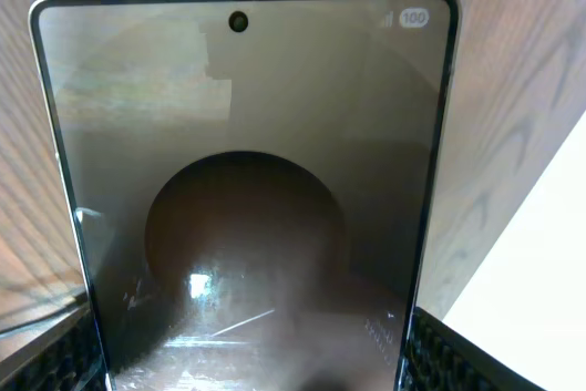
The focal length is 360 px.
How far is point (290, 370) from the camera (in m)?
0.09
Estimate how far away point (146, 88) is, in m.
0.07
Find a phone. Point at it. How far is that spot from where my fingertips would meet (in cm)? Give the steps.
Where the fingertips would meet: pixel (259, 327), depth ≈ 9.5 cm
Phone: pixel (246, 112), depth ≈ 7.4 cm
Forward = object depth - fingertip depth = 7.4 - 9.5 = -2.1 cm
Right of the fingertips ≈ -0.2 cm
Down from the fingertips ≈ -5.2 cm
Distance = √(forward² + right² + down²) = √((-2.1)² + (-0.2)² + (-5.2)²) = 5.6 cm
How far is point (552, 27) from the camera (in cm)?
25.5
